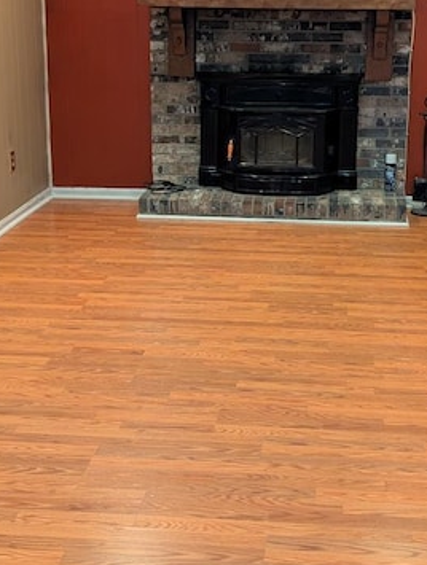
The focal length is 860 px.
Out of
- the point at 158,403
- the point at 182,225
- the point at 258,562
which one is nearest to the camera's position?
the point at 258,562

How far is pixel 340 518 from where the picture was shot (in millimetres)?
2413

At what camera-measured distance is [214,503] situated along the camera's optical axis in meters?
2.48

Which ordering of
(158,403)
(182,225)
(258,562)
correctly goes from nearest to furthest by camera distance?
(258,562), (158,403), (182,225)

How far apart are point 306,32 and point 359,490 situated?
11.9 feet

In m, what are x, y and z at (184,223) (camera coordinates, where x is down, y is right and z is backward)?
(-0.37, -0.18, -5.37)

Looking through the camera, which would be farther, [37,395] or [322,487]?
[37,395]

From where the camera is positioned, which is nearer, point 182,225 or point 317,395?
point 317,395

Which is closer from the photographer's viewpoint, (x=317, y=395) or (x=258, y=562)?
(x=258, y=562)

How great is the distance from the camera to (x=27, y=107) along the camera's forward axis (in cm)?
547

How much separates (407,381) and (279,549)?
44.5 inches

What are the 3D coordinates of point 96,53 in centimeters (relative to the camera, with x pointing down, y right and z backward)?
(-153, -78, -568)

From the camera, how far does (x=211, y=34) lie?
5.52m

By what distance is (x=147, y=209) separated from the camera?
548 cm

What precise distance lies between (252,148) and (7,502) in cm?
352

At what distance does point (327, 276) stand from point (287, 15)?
78.1 inches

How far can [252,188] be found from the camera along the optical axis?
5.54m

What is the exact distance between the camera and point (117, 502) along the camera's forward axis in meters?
2.49

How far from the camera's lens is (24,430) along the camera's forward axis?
9.49 feet

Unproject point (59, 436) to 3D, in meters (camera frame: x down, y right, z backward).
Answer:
(0.49, -0.49, -2.85)

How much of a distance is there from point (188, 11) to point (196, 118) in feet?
2.32

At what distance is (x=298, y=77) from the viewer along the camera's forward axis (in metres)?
5.46

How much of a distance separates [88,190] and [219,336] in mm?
2667
